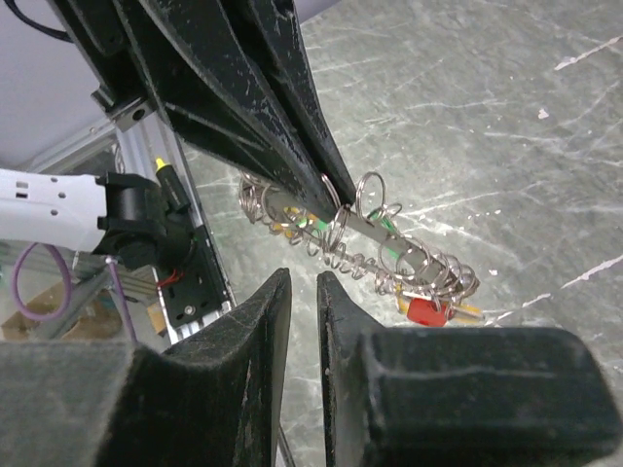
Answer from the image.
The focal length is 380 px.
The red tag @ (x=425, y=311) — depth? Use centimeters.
The camera sees the red tag @ (x=425, y=311) at a depth of 18.9 cm.
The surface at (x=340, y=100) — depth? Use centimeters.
The camera sees the surface at (x=340, y=100) at a depth of 53.0 cm.
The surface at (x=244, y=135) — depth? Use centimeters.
The camera sees the surface at (x=244, y=135) at a depth of 14.5 cm.
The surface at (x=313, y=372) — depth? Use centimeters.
The camera sees the surface at (x=313, y=372) at a depth of 42.6 cm.
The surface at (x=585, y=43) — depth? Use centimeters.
The camera sees the surface at (x=585, y=43) at a depth of 46.6 cm.
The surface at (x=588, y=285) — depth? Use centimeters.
The camera sees the surface at (x=588, y=285) at a depth of 38.5 cm.
